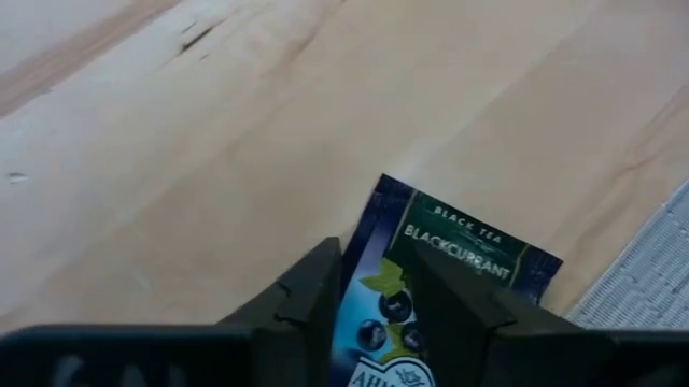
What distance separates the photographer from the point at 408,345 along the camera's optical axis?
0.103 m

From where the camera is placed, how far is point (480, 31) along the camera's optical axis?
0.119 meters

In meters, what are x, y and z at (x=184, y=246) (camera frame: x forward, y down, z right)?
(0.098, 0.014, -0.046)

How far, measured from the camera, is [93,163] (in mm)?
96

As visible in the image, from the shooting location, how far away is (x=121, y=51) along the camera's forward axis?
99 millimetres

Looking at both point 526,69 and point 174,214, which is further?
point 526,69

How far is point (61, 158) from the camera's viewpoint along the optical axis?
9.5 cm

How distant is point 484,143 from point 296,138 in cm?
6.2

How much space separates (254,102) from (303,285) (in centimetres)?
6.0

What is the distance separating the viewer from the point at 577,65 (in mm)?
125

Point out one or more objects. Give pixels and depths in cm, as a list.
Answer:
- blue sachet (371, 306): 10.2 cm

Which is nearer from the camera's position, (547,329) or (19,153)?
(547,329)

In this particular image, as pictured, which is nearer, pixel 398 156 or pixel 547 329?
pixel 547 329

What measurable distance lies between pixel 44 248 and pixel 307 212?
0.071 metres

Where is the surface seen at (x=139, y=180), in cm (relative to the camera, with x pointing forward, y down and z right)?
(9.8, -0.5, -5.8)

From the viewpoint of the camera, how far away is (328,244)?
0.099 m

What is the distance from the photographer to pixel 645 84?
0.129 meters
